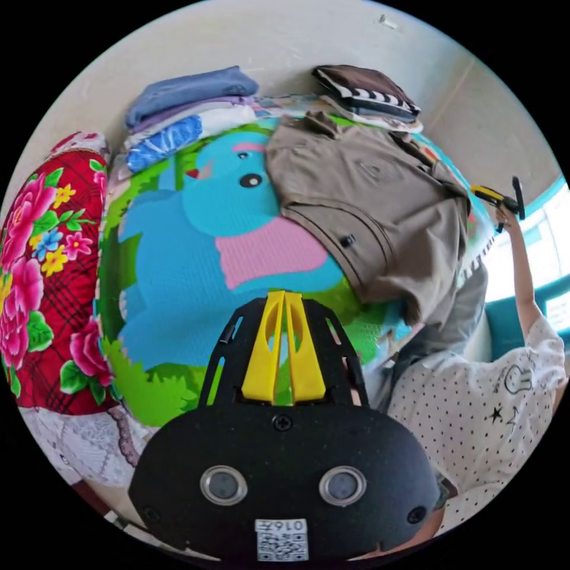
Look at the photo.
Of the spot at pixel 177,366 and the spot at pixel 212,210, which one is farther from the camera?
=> spot at pixel 212,210
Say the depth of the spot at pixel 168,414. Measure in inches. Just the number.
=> 8.3
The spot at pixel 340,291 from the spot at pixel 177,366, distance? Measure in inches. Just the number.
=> 12.6
